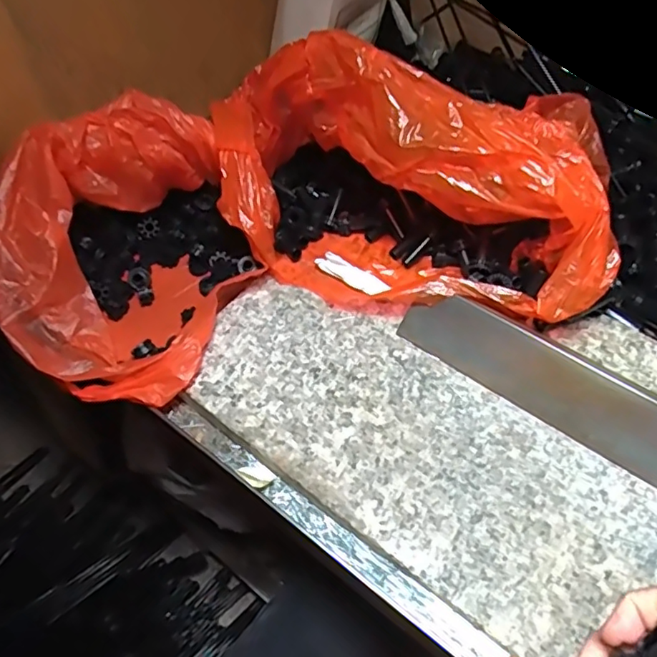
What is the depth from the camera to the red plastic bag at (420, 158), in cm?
44.8
